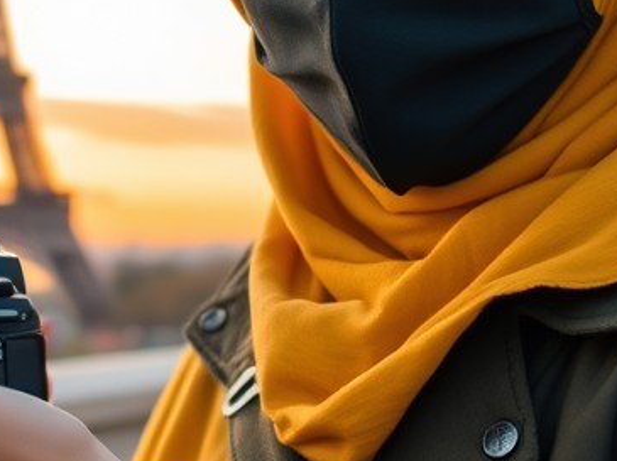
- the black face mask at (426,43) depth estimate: 101.7 centimetres.
